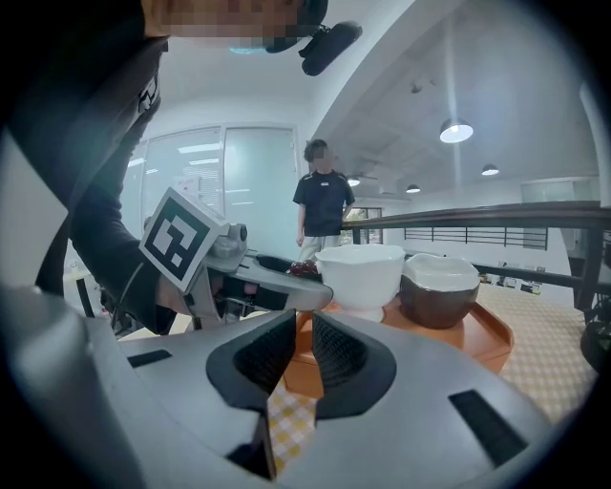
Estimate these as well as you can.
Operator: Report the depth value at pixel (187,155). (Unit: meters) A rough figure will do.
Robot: 1.3 m
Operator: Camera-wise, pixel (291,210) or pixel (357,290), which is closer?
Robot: pixel (357,290)
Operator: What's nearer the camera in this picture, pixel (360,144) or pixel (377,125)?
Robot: pixel (377,125)
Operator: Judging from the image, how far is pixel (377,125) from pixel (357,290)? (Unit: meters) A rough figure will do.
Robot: 3.9 m
